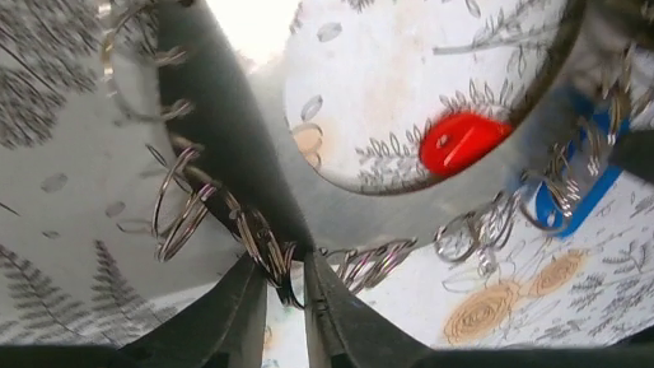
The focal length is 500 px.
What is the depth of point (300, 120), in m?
0.126
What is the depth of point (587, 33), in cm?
14.4
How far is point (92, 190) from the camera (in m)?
0.116
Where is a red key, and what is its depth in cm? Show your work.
Location: (457, 141)
Edge pixels: (425, 165), (487, 119)
Size in the image = sqrt((487 - 425)^2 + (165 - 119)^2) = 77 px
True size ≈ 2.3 cm
Distance from the camera = focal length * true size / size in the image = 500 * 2.3 / 77 = 14.9 cm
